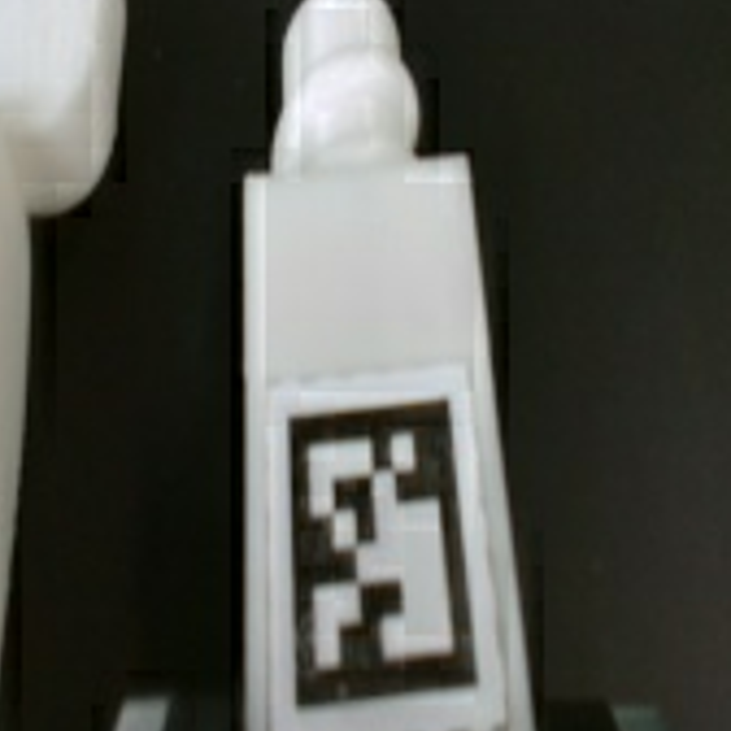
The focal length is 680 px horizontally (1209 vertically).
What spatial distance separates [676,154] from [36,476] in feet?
0.397

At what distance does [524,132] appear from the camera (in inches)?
5.32

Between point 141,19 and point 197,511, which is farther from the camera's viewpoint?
point 141,19

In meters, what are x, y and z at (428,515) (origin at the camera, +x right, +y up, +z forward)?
(0.007, -0.009, 0.075)

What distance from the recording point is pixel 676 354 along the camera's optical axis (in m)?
0.122

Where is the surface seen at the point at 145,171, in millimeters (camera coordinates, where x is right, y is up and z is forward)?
(-42, 21, 129)

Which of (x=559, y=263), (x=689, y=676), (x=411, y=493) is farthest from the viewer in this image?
(x=559, y=263)

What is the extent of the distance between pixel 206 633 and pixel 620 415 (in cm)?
7.1

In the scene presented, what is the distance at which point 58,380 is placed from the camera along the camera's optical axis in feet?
0.381

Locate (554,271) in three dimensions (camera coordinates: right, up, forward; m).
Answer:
(0.034, 0.010, 0.126)

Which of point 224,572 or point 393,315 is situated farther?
point 224,572

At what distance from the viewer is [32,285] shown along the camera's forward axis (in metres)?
0.122

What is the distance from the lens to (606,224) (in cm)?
13.0

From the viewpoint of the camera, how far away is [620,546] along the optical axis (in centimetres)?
11.2

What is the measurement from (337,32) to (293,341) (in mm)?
29

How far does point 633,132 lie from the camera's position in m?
0.137

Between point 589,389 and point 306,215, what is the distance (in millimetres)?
60

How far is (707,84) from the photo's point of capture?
5.55 inches

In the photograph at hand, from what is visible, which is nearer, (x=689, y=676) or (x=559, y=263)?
(x=689, y=676)

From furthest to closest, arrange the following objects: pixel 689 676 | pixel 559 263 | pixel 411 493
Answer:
pixel 559 263, pixel 689 676, pixel 411 493

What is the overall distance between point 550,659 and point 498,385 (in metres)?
0.028

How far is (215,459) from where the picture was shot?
0.113 metres

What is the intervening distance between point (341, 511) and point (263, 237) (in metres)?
0.021
